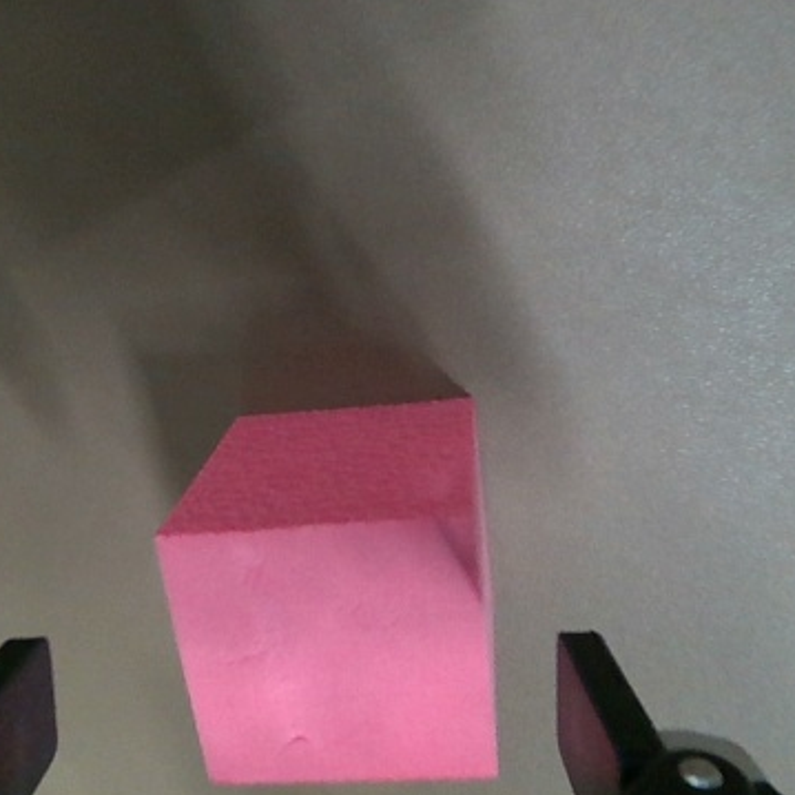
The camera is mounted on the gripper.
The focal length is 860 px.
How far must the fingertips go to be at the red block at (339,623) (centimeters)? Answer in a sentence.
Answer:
The gap from the gripper tips to the red block at (339,623) is around 1.0 centimeters.
